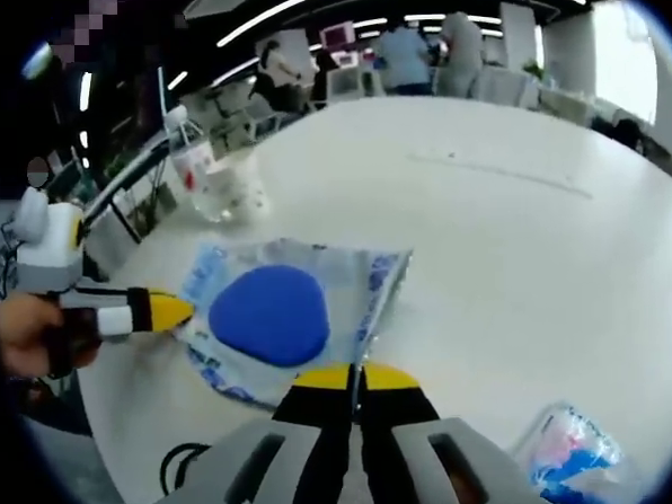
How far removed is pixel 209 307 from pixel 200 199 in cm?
17.3

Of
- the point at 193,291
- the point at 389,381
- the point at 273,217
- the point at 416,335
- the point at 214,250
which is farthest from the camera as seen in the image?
the point at 273,217

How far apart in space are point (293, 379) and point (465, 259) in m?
0.157

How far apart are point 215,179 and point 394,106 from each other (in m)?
0.622

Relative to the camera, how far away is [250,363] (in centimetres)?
13.9

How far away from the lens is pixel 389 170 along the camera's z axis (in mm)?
309

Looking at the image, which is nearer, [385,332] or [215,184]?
[385,332]

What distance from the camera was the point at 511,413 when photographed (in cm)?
8.6

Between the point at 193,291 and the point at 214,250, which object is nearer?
the point at 193,291

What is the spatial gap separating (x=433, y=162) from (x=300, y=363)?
0.306 m

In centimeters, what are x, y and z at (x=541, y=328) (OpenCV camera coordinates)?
(14.3, 5.3, 11.4)

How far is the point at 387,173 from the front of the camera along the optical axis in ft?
1.000

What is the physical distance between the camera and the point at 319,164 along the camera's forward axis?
0.380 meters

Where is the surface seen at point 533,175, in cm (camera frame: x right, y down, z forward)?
(27.7, -11.2, 23.8)

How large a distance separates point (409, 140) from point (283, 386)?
0.416 meters

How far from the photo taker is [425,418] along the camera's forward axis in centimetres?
6.0

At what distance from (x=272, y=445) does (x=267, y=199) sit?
0.291 m

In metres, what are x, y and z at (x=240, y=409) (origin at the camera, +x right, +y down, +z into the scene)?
(-0.068, 0.108, 0.130)

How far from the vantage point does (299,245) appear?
0.191 metres

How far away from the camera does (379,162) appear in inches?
13.13

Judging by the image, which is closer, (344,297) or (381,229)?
(344,297)

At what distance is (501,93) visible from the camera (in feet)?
3.430

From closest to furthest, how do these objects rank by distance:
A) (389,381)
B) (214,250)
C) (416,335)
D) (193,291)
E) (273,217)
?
(389,381)
(416,335)
(193,291)
(214,250)
(273,217)
